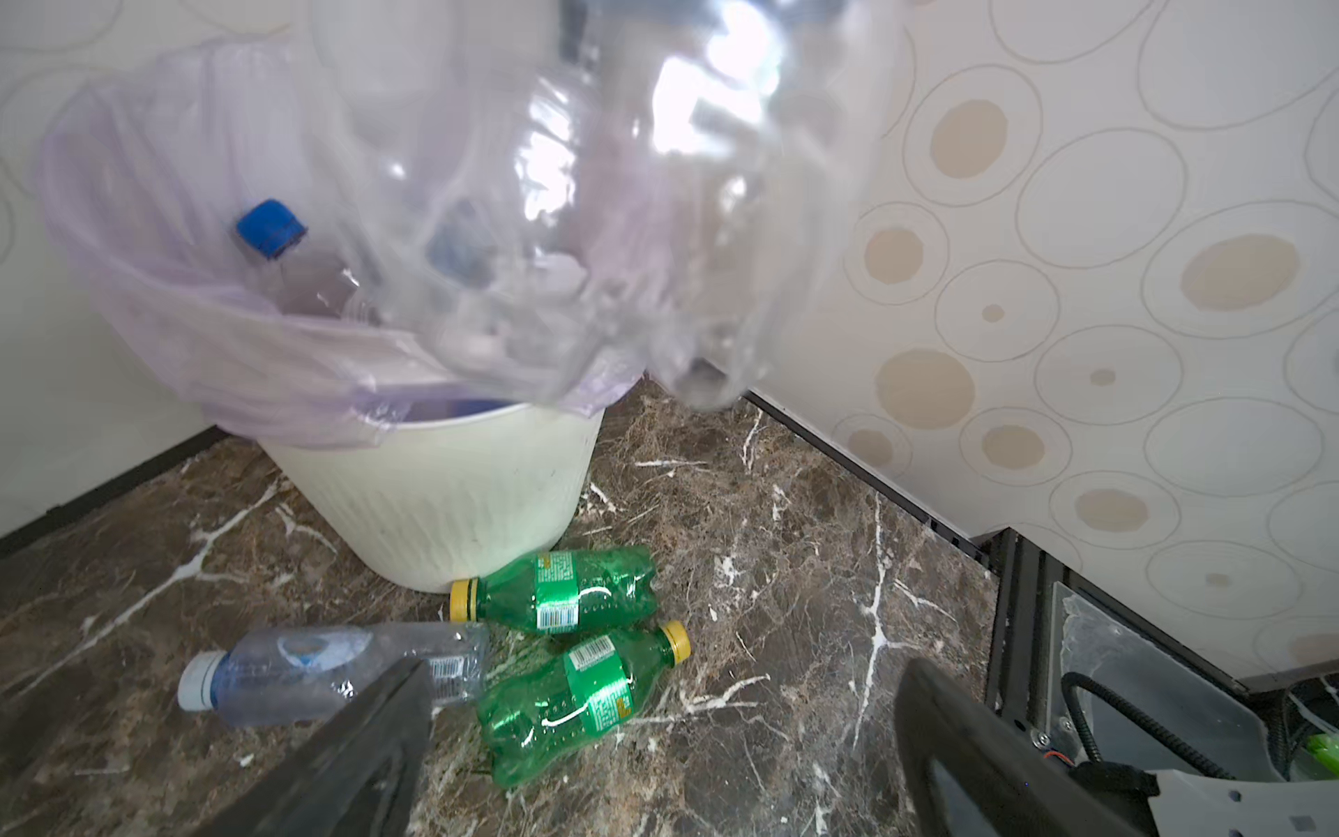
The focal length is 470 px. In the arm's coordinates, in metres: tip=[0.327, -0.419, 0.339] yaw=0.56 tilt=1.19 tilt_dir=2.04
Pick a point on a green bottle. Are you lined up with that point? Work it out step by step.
Green bottle: pixel (555, 707)
Spot straight below the gripper: (561, 806)
Error right in the picture ≈ -0.012 m
Error up in the picture ≈ 0.048 m
Picture right, in the arm's axes = (cos(yaw), sin(yaw)) = (cos(0.56), sin(0.56)) = (0.847, 0.531)
Picture up, in the arm's axes = (-sin(yaw), cos(yaw)) = (-0.531, 0.847)
Move = error right × picture right + error up × picture up = -0.012 × (0.847, 0.531) + 0.048 × (-0.531, 0.847) = (-0.036, 0.034) m
New position = tip + move = (0.327, -0.419) + (-0.036, 0.034) = (0.291, -0.385) m
Length of the move = √((-0.036)² + 0.034²) = 0.050 m
Lined up (within 0.02 m)? 0.050 ≥ 0.02, so no
